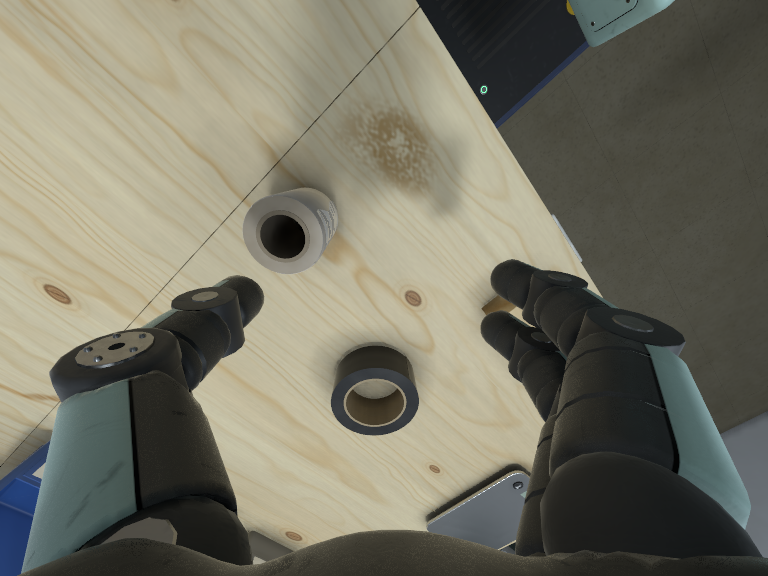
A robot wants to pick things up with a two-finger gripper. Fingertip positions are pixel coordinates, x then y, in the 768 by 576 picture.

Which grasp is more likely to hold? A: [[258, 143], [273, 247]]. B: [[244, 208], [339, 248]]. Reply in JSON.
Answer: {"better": "B", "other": "finger_hits_object"}

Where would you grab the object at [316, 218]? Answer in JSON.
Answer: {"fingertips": [[259, 187], [323, 266]]}

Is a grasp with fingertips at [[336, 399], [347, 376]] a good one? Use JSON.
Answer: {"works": false, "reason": "too_narrow"}

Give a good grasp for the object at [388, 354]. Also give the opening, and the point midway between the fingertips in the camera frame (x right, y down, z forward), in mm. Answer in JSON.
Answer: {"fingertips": [[391, 391], [420, 393]], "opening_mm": 41, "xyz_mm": [31, 149, 401]}

